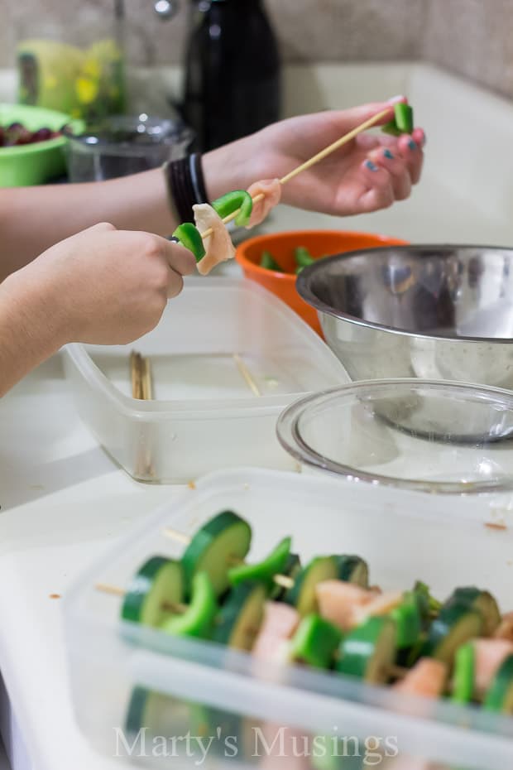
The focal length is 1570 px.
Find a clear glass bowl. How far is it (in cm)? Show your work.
Position in the image: (125, 146)
Endpoints: (67, 158), (191, 132)
Size in pixels = √((191 - 67)² + (158 - 132)²) = 127 px
Physical size ≈ 14.6 cm
Depth = focal length × physical size / size in pixels = 1570 × 14.6 / 127 = 180.5 cm
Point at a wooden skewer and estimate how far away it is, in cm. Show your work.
Position in the image: (310, 161)
Endpoints: (201, 236), (390, 108)
Size in pixels = √((390 - 201)² + (236 - 108)²) = 228 px
Physical size ≈ 20.6 cm
Depth = focal length × physical size / size in pixels = 1570 × 20.6 / 228 = 141.9 cm
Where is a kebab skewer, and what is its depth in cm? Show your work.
Position in the image: (261, 199)
Endpoints: (186, 247), (408, 105)
Size in pixels = √((408 - 186)² + (247 - 105)²) = 264 px
Physical size ≈ 21.5 cm
Depth = focal length × physical size / size in pixels = 1570 × 21.5 / 264 = 127.9 cm
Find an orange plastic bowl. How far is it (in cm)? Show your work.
Position in the image: (288, 262)
Endpoints: (245, 275), (407, 242)
Size in pixels = √((407 - 245)² + (275 - 242)²) = 165 px
Physical size ≈ 17.0 cm
Depth = focal length × physical size / size in pixels = 1570 × 17.0 / 165 = 161.8 cm
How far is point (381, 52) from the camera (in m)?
2.291
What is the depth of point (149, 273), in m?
1.226
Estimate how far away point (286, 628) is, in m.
0.954
